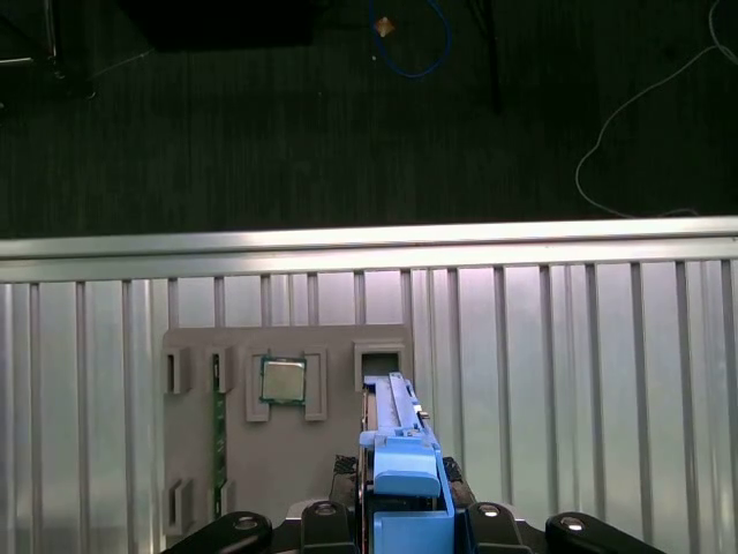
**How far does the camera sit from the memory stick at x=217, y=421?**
358 mm from the camera.

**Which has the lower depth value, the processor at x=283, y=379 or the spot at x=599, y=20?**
I'd say the processor at x=283, y=379.

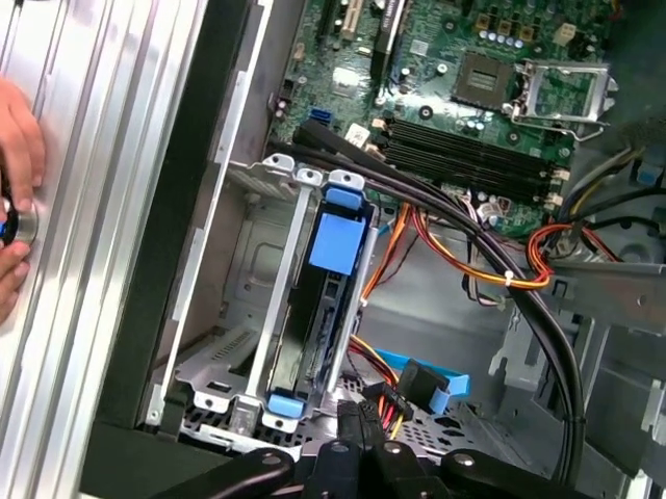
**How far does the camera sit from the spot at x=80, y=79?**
361 mm from the camera.

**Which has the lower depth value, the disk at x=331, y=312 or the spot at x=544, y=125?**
I'd say the disk at x=331, y=312.

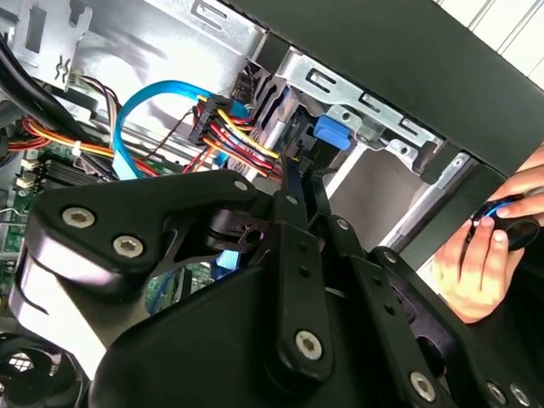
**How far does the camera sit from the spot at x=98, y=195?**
77 mm from the camera.

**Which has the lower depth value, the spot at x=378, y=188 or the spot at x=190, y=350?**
I'd say the spot at x=190, y=350.

